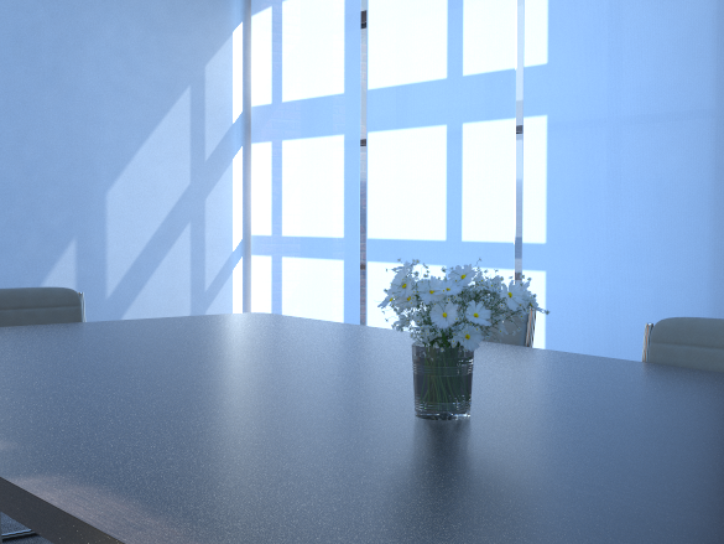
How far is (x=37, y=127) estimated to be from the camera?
663cm

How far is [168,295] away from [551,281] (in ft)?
9.52

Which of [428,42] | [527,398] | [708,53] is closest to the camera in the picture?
[527,398]

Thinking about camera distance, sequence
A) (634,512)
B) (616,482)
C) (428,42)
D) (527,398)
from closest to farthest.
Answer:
(634,512), (616,482), (527,398), (428,42)

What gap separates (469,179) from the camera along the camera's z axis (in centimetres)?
574

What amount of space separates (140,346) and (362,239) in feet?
13.9

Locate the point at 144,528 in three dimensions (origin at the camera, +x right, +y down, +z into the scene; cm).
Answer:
(-27, 31, 135)

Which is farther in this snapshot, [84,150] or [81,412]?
[84,150]

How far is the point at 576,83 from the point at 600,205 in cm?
59

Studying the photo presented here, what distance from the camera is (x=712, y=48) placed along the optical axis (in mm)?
4552

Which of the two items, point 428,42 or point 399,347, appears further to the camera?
point 428,42

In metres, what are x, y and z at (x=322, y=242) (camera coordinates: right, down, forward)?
(-0.25, -0.19, 6.81)

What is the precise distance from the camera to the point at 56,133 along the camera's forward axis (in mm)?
6701

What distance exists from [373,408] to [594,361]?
94 centimetres

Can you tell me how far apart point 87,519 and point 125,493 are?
0.13 meters

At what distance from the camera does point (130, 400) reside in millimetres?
2283

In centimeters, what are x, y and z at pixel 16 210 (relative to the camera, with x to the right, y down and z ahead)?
(-207, -37, 657)

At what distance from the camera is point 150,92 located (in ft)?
23.2

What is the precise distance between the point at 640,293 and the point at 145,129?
3.57m

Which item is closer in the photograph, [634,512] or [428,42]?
[634,512]

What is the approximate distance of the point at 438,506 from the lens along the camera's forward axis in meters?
1.46

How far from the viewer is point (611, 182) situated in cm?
500

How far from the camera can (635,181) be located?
489 centimetres
